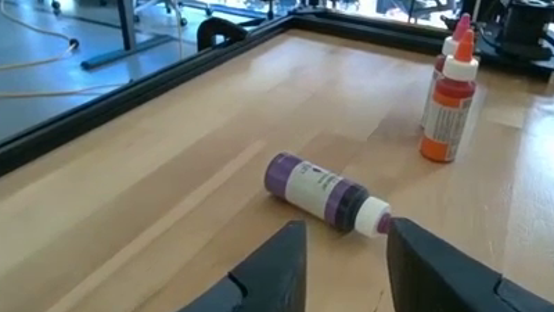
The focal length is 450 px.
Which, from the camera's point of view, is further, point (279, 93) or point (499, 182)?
point (279, 93)

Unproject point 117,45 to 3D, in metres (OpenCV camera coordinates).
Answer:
(-1.137, -0.789, 3.238)

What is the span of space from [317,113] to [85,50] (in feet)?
9.92

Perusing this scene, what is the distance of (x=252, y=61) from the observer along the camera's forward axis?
0.64 m

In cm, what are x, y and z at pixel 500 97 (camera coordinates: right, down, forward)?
(28.6, -7.4, 56.1)

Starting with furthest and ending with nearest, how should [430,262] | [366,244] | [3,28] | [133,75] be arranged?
[3,28] → [133,75] → [366,244] → [430,262]

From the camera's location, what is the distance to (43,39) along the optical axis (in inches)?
129.00

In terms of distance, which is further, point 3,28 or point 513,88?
point 3,28

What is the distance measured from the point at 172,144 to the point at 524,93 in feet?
1.50

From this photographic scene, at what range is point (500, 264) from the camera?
30.7 cm

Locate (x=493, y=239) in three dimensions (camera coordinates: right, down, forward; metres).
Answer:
(0.163, 0.062, 0.329)

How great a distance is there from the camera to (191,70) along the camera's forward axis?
577 millimetres

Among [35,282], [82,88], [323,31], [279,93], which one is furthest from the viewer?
[82,88]

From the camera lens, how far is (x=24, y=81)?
264.5 cm

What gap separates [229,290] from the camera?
0.225 ft

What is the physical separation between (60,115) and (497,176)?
1.359 ft

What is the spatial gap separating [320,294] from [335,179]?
0.287ft

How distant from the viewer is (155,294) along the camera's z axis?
0.903 feet

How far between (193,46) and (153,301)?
10.455ft

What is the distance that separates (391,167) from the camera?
41.1cm

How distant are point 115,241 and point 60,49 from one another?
10.600 feet

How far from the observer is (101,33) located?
11.271ft

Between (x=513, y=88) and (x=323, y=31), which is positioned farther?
(x=323, y=31)
